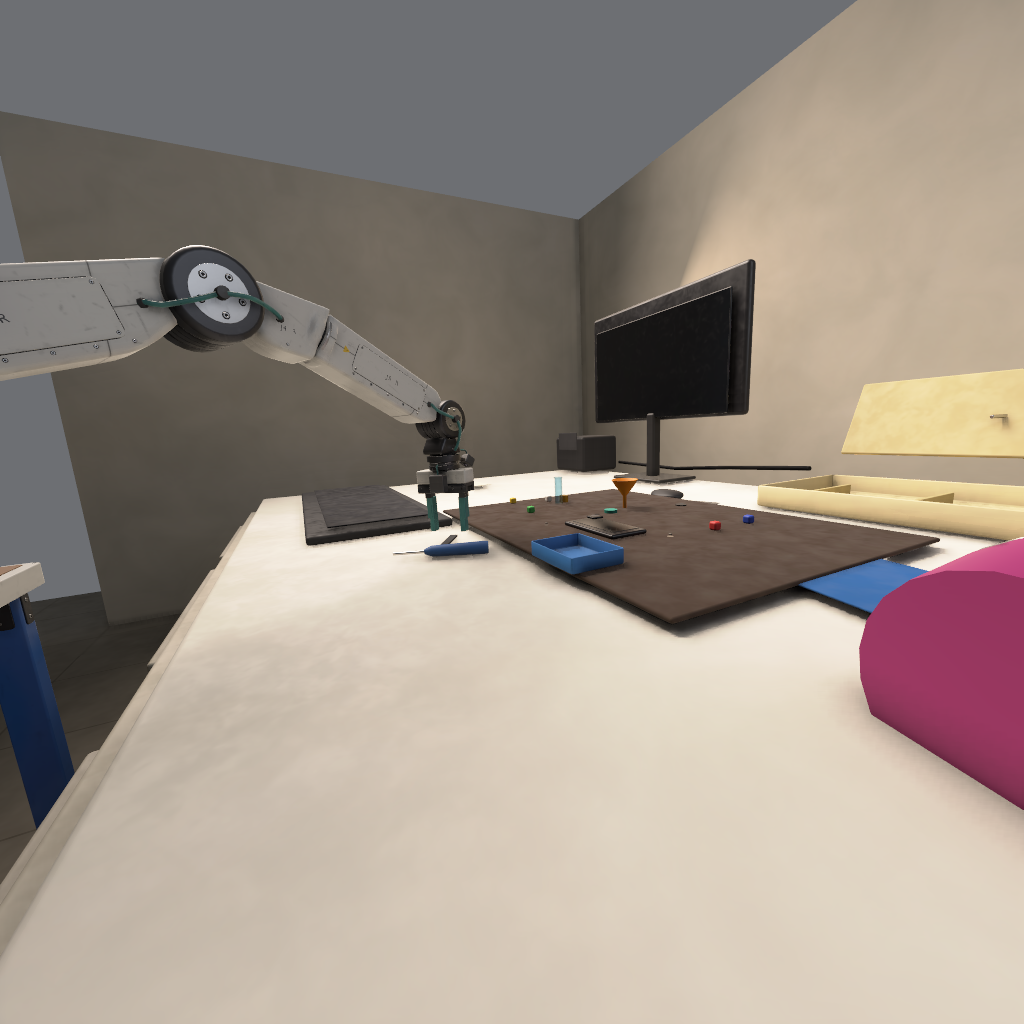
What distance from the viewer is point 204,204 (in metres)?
2.41

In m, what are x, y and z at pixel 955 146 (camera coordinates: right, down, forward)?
(1.528, -1.259, 1.514)

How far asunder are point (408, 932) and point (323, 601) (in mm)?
505

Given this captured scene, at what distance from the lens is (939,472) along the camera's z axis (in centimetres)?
165.8

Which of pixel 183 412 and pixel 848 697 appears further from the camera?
pixel 183 412

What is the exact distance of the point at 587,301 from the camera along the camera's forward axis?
341.8 cm

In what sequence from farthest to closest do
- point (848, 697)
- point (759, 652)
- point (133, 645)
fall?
point (133, 645) → point (759, 652) → point (848, 697)

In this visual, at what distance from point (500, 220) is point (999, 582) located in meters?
3.58

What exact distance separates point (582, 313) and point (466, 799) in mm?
3705

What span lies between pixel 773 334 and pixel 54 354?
8.348 ft

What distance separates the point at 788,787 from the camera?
28.6cm

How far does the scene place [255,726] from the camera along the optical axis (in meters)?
0.38

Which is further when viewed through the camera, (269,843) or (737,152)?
(737,152)

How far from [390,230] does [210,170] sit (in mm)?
966

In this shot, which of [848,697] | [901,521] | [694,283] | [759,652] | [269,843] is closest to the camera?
[269,843]

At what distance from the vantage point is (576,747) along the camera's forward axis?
0.33 m

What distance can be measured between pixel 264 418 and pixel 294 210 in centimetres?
123.1

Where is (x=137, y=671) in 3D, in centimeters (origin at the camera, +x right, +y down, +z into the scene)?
(-167.7, 71.4, 196.8)

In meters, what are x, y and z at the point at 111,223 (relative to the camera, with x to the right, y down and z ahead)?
(-2.057, -1.482, 2.258)

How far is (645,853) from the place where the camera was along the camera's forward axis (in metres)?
0.25

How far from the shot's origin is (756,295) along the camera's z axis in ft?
7.24

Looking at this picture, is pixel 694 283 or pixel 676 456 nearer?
pixel 694 283

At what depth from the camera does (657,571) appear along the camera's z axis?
25.80 inches
